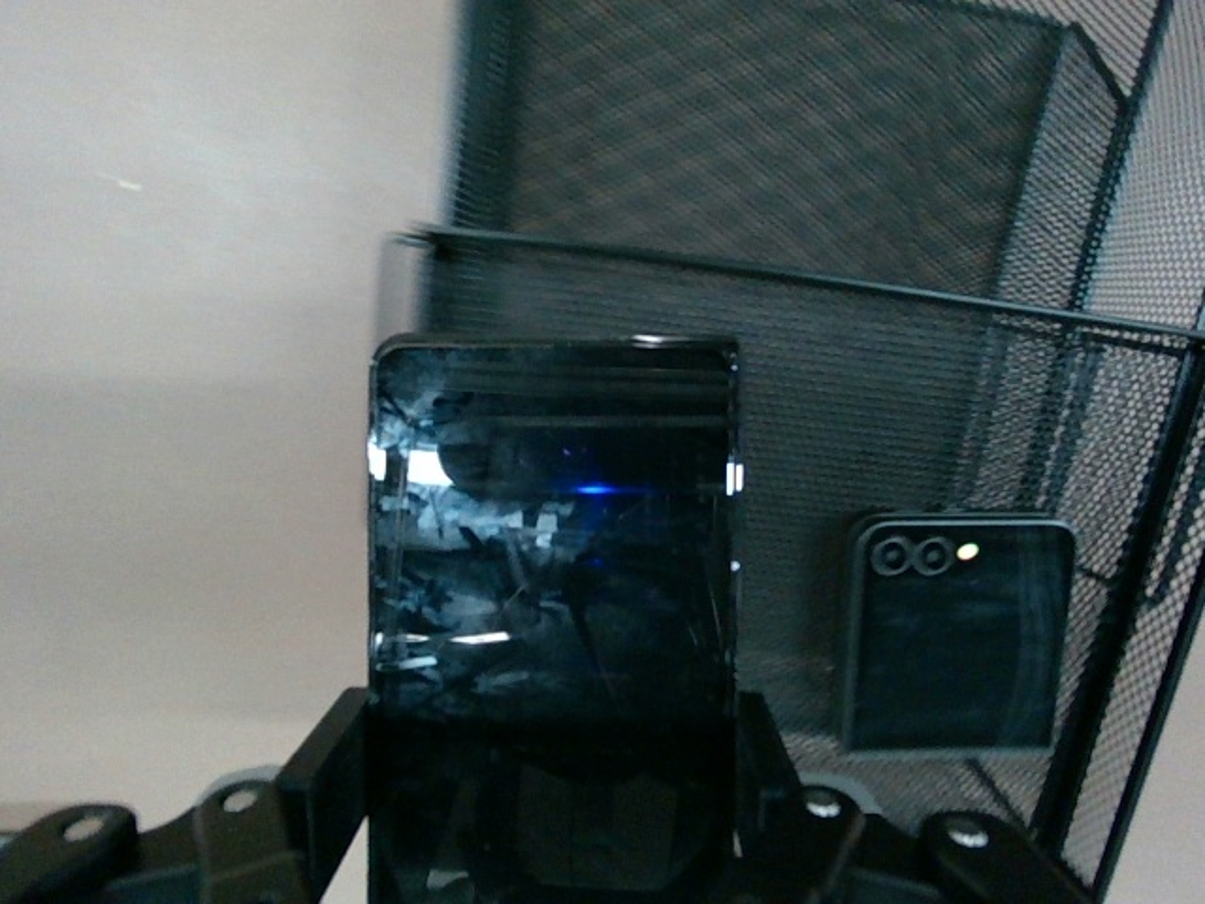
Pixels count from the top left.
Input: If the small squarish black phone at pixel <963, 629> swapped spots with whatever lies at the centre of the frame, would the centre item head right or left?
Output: right
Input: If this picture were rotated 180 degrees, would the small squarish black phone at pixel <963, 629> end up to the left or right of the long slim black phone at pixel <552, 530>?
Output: left
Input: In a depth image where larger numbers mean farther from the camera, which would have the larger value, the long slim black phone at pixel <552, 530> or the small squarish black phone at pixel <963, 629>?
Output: the small squarish black phone
